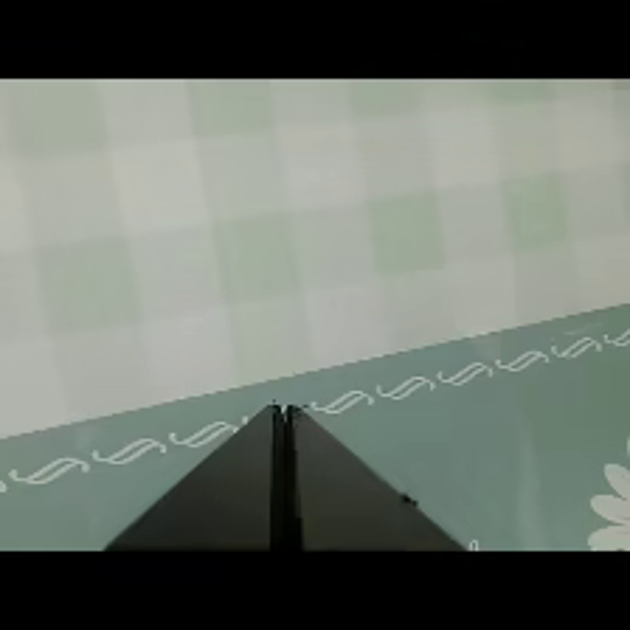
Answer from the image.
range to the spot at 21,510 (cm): 29
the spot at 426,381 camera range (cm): 34
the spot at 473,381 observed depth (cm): 35
